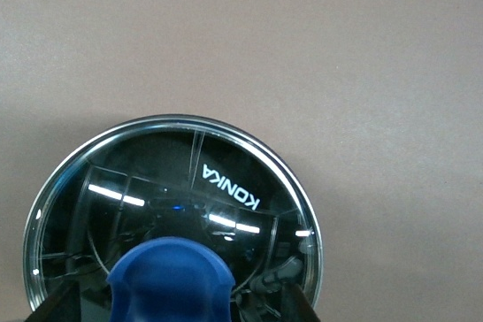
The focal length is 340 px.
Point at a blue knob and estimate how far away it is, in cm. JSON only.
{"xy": [171, 303], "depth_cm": 14.8}
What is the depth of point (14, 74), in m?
0.263
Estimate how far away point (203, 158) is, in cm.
19.1
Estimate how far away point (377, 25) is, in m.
0.266
